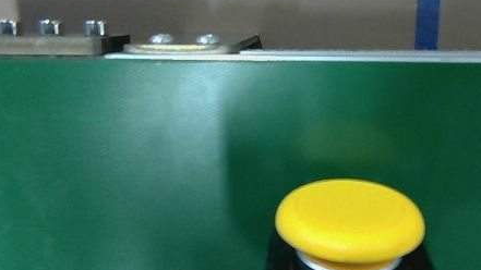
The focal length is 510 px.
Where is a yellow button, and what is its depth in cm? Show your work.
Location: (349, 221)
Edges: (276, 224), (423, 224)
Span in pixels = 423 - 276 = 147 px
True span ~ 3.8 cm
Distance = focal length * true span / span in pixels = 510 * 3.8 / 147 = 13.2 cm
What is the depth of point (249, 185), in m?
0.163
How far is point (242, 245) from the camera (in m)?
0.166
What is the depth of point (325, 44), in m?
0.222
